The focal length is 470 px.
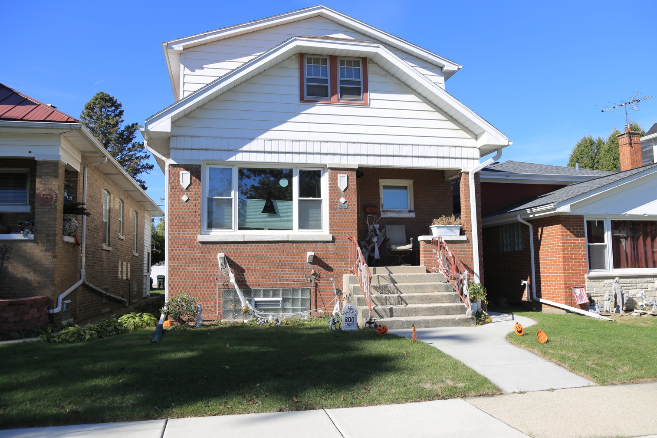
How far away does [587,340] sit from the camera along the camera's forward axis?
7.78 meters

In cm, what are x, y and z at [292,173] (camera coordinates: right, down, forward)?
(-87, -109, 1128)

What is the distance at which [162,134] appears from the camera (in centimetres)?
1043

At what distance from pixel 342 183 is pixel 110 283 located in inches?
348

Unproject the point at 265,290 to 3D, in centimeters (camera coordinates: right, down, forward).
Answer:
(-145, 164, 1080)

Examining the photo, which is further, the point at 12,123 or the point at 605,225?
the point at 605,225

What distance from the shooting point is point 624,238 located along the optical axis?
42.9ft

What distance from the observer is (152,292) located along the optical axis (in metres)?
30.4

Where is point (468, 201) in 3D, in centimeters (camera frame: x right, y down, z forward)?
(357, -44, 1192)

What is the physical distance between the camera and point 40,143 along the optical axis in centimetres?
1045

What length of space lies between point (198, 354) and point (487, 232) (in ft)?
38.0

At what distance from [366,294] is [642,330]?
5.34m

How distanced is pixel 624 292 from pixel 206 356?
442 inches

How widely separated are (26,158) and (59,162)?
4.03 ft

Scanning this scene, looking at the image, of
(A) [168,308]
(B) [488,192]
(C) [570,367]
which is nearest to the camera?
(C) [570,367]

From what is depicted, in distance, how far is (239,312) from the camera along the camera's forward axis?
1064cm

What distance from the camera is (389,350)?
23.2 ft

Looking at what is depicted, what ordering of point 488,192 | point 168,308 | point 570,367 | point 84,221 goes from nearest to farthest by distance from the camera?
point 570,367, point 168,308, point 84,221, point 488,192

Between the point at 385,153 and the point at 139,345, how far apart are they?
22.8ft

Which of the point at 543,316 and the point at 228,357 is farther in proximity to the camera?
the point at 543,316

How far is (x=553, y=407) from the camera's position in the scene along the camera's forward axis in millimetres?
5140

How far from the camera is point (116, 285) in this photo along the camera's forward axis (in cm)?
1623

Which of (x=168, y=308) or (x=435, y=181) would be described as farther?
(x=435, y=181)
